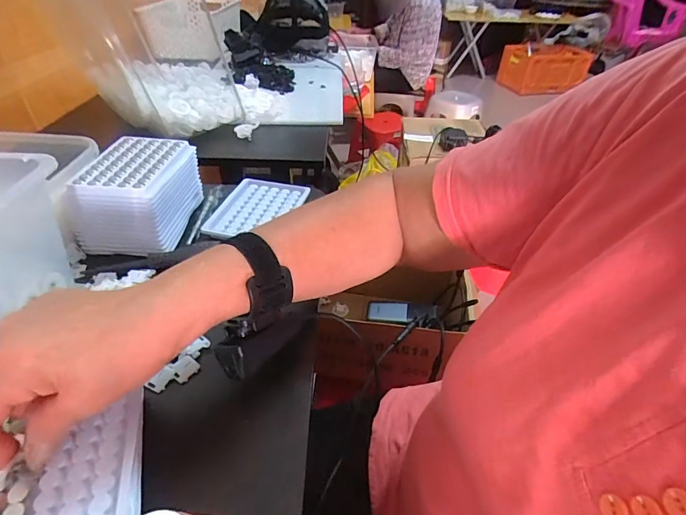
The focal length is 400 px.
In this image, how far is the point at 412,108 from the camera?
268.1 centimetres

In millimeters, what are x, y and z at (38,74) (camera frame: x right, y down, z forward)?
(-514, -309, 669)

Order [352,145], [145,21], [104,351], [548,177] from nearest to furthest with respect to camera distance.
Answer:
[104,351], [548,177], [145,21], [352,145]

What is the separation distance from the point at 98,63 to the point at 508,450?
711 mm

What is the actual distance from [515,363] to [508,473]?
0.199 ft

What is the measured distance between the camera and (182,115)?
642mm

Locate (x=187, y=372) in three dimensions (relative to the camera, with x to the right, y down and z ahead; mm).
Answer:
(-129, 96, 329)

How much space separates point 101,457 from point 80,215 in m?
0.27

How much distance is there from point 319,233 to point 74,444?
21.8cm

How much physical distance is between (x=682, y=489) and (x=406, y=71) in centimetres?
242.1

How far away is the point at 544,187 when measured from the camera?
244 millimetres

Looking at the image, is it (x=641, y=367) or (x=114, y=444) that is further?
(x=114, y=444)

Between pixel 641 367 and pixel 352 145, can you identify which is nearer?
pixel 641 367

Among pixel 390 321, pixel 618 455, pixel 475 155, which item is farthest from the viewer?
pixel 390 321

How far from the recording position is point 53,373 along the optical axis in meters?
0.20

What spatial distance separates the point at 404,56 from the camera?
2.23m

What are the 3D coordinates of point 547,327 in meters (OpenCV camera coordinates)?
(0.114, 0.039, 0.222)

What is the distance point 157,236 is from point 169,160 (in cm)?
8.9

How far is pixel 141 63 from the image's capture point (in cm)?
86.7

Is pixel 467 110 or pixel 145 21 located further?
pixel 467 110

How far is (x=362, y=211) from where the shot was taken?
339 mm

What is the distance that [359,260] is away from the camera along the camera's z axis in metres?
0.34

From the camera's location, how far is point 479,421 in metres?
0.25
